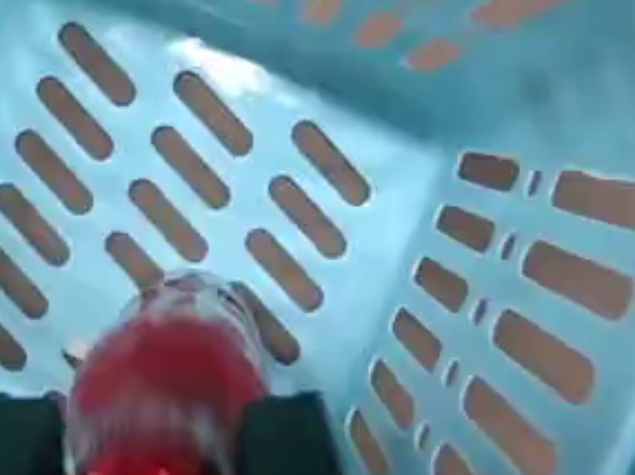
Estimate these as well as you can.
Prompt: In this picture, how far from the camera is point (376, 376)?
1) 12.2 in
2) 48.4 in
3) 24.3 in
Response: 1

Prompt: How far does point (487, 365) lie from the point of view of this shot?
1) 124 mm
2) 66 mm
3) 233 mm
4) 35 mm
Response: 3

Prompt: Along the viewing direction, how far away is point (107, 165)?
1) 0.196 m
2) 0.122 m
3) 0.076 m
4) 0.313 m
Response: 4

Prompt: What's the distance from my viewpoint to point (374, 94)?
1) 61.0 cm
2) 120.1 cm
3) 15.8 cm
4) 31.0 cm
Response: 4

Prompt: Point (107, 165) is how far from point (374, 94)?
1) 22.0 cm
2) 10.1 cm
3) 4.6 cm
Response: 2

